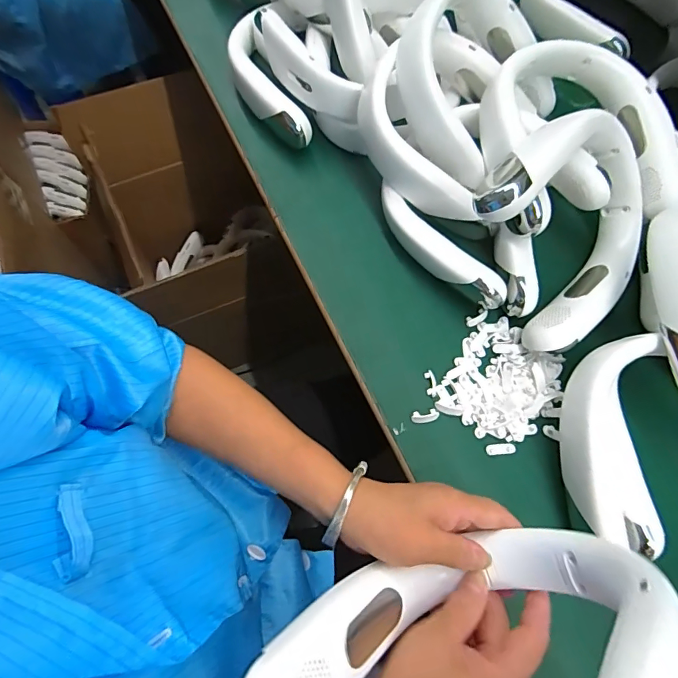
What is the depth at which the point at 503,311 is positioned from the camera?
48.0 centimetres

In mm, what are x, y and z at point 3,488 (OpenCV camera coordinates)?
(-146, 65, 194)

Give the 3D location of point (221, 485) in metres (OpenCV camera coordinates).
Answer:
(-0.116, 0.145, 0.442)

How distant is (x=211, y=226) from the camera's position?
115.9 centimetres

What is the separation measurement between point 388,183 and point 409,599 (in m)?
0.399

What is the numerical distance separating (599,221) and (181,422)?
0.484m

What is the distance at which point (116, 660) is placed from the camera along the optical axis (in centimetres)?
18.7

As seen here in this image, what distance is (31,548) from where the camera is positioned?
7.92 inches

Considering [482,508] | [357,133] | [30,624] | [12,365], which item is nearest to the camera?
[30,624]

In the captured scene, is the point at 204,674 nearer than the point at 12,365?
No

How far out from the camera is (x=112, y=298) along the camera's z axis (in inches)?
12.98

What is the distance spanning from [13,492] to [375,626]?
8.81 inches

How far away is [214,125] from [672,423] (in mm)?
942

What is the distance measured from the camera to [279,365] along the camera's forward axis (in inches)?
28.79

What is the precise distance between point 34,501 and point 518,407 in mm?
397

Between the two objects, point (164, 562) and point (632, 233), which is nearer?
point (164, 562)

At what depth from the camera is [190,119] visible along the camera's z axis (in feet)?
3.034

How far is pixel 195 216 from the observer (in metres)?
1.134

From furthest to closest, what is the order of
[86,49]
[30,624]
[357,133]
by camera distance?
[86,49]
[357,133]
[30,624]

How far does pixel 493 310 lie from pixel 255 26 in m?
0.464

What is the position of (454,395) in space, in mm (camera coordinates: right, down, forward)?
(117, 57, 451)

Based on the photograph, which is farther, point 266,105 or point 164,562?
point 266,105

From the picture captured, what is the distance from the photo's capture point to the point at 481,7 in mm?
480
